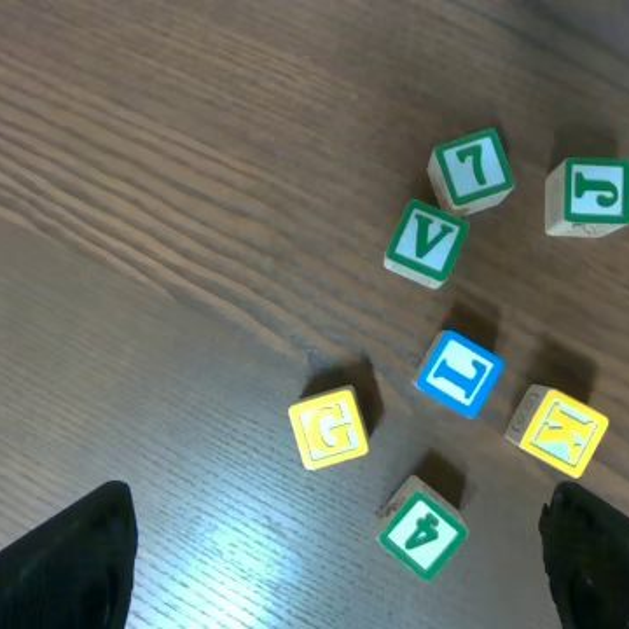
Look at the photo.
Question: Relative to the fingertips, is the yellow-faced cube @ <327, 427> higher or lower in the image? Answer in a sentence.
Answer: The yellow-faced cube @ <327, 427> is higher in the image.

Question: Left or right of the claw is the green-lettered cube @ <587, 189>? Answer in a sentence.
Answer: To line up with the green-lettered cube @ <587, 189>, the gripper must shift right.

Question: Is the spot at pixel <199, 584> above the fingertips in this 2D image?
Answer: No.

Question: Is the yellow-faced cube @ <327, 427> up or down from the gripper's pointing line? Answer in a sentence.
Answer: For pointing at the yellow-faced cube @ <327, 427>, the required vertical shift in the gripper's frame is down.

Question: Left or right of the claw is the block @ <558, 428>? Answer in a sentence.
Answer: To line up with the block @ <558, 428>, the gripper must shift right.

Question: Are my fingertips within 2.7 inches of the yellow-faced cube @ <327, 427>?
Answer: no

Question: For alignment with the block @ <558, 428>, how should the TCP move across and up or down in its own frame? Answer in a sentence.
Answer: The in-plane displacement from the gripper axis to the block @ <558, 428> amounts to 3.9 inches to the right and 3.2 inches down.

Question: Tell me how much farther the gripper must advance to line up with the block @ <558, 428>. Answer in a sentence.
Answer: The approach depth from the fingertips to the block @ <558, 428> is about 5.2 inches.

